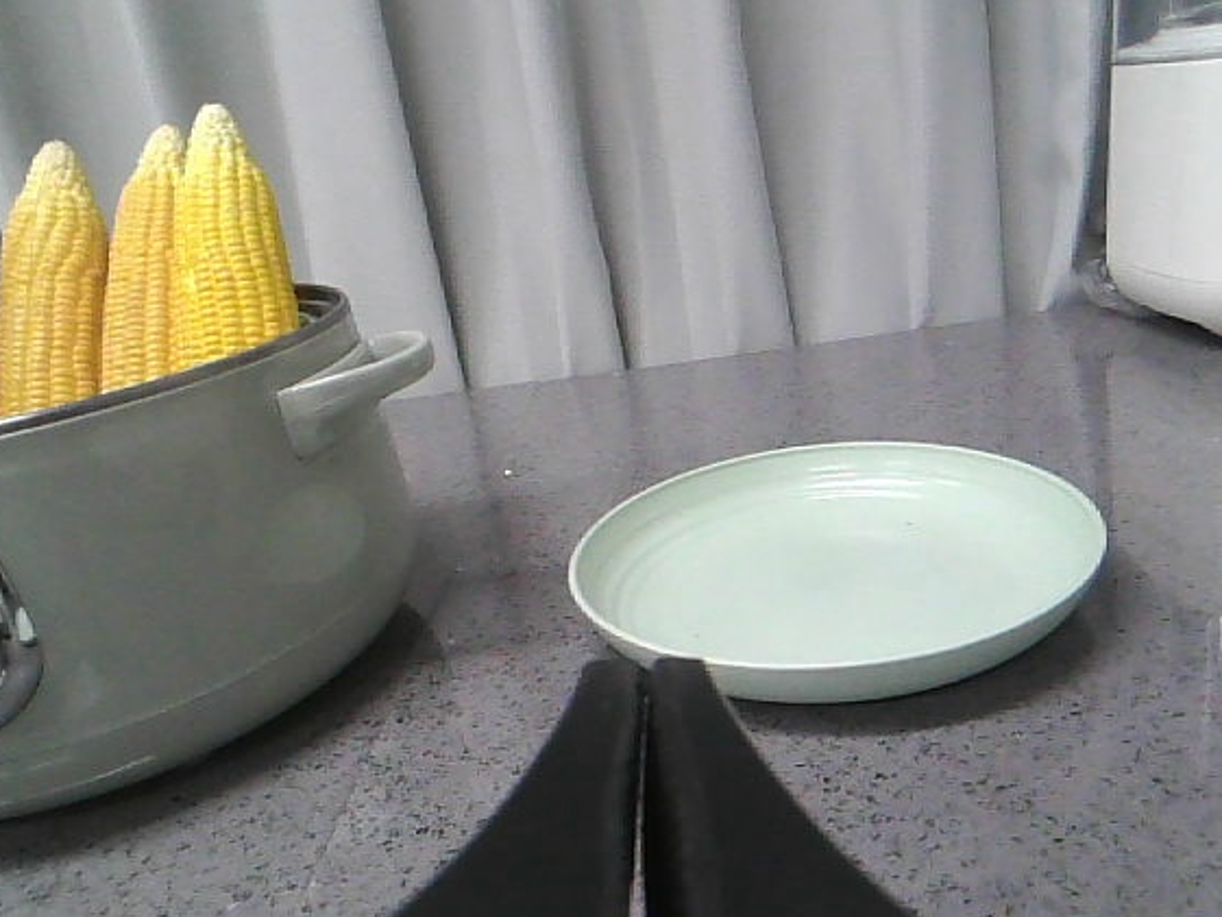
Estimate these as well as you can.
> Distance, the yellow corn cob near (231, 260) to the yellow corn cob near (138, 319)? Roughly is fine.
around 57 millimeters
